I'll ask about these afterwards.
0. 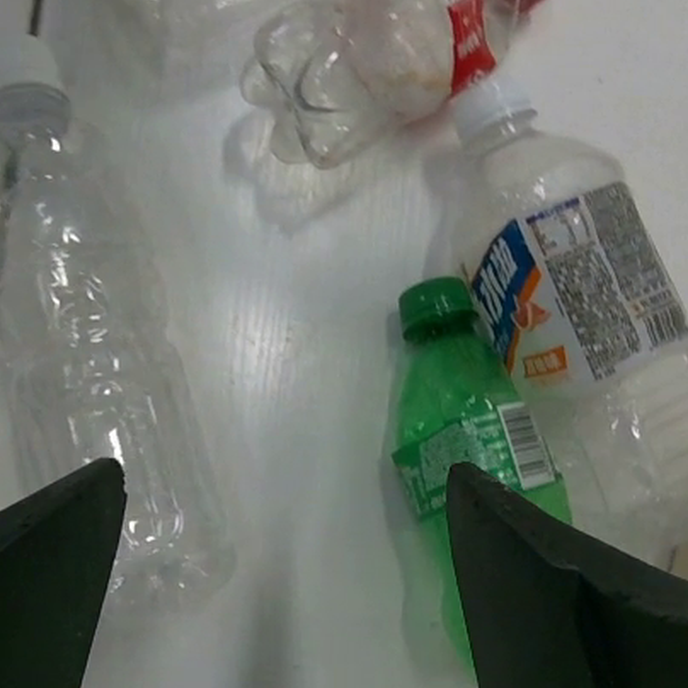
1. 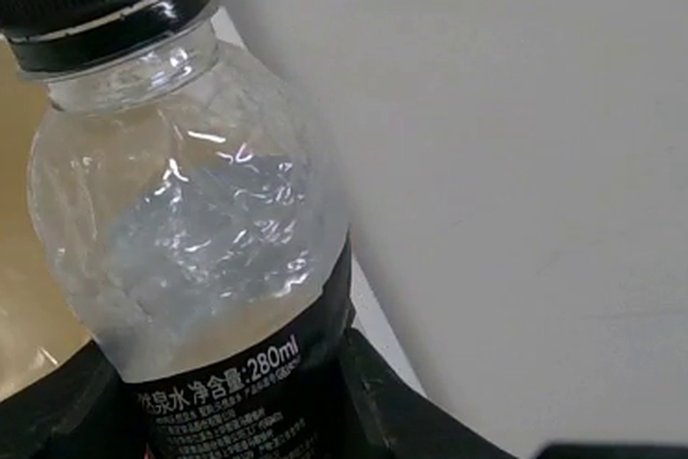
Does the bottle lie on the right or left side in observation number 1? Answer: Left.
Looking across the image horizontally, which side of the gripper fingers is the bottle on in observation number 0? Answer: Left.
